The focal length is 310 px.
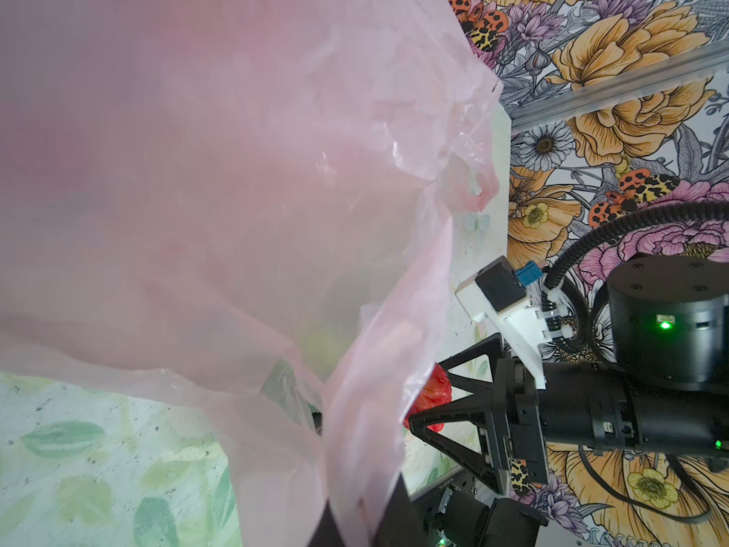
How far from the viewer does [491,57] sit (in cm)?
62.2

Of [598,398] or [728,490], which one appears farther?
[728,490]

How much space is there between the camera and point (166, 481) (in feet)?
0.765

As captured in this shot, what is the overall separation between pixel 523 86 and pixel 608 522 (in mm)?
872

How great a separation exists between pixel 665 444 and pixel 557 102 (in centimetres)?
75.9

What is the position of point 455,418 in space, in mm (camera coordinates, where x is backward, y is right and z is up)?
(-236, 69, -103)

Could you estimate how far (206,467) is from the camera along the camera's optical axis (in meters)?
0.253

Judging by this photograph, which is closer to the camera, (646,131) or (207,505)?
(207,505)

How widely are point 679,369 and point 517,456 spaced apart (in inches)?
4.38

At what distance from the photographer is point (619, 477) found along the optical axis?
603mm

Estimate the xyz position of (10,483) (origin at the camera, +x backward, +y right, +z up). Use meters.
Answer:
(-0.180, -0.200, -0.111)

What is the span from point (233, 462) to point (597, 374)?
27.6 centimetres

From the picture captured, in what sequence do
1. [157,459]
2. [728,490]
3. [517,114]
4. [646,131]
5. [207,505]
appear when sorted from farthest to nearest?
[517,114]
[646,131]
[728,490]
[207,505]
[157,459]

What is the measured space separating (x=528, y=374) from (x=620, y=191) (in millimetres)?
635

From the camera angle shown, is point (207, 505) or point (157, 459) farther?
point (207, 505)

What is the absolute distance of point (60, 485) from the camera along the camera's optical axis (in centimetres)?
19.4

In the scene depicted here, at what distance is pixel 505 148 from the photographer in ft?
2.352

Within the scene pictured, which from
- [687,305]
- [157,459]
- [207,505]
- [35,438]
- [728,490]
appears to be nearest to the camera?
[687,305]

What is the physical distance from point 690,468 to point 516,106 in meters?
0.773

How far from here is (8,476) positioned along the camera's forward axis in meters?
0.179

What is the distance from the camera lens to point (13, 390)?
0.179 m

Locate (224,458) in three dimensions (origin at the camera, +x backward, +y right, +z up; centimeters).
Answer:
(-26.2, -11.6, -14.4)

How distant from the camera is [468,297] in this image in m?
0.239
